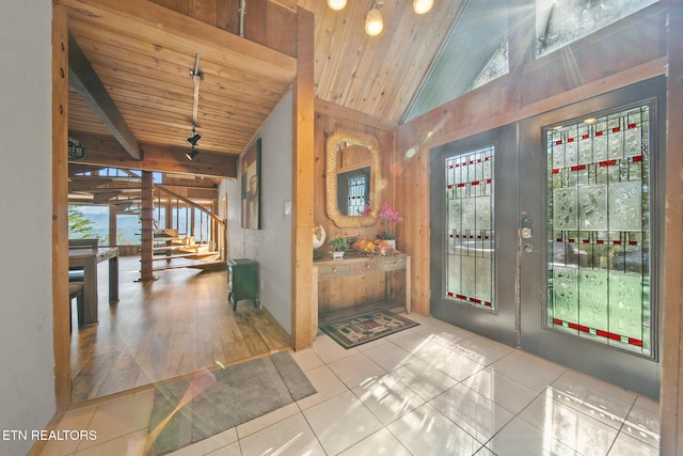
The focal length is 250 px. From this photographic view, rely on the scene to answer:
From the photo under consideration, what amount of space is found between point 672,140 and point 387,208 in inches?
96.0

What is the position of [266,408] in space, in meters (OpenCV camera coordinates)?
(-0.48, 1.15, 1.58)

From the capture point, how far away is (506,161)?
2379 mm

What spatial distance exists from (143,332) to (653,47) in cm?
490

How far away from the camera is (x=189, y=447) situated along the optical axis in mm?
1306

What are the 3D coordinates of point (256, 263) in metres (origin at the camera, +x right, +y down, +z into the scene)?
(-1.24, 0.52, 3.62)

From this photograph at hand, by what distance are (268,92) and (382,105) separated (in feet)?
4.96

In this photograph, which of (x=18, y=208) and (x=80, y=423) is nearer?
(x=18, y=208)

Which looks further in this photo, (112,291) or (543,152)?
(112,291)

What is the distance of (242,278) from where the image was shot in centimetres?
345

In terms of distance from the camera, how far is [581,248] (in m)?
1.97

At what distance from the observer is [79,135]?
3.97 m

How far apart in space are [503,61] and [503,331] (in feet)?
8.85

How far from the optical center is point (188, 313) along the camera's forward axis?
3.28 metres

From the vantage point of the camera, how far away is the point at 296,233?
2.30m

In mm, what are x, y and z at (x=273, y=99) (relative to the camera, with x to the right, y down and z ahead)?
(-783, -1480, 2852)

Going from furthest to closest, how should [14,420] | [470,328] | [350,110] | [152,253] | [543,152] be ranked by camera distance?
[152,253]
[350,110]
[470,328]
[543,152]
[14,420]

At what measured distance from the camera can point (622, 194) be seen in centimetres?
177

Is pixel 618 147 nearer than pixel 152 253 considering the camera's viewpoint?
Yes

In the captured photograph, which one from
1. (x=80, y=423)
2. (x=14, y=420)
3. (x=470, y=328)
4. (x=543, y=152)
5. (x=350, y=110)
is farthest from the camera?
(x=350, y=110)

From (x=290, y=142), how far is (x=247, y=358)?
2.04 m

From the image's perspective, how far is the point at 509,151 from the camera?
2.36m

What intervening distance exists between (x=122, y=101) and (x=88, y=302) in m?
2.34
